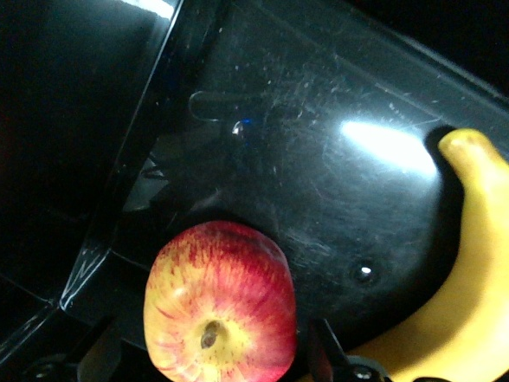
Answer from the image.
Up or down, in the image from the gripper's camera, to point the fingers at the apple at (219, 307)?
Up.
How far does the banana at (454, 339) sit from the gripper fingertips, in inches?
4.5 in.
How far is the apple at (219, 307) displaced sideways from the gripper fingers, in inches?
Right by 0.2 in.
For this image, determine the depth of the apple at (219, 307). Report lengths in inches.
4.9 in.
